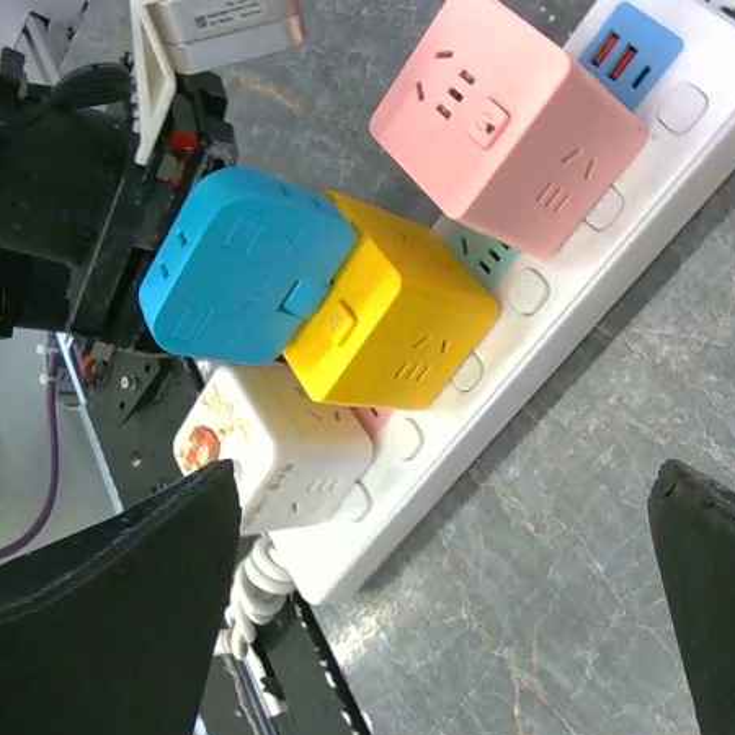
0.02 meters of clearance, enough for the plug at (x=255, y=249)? no
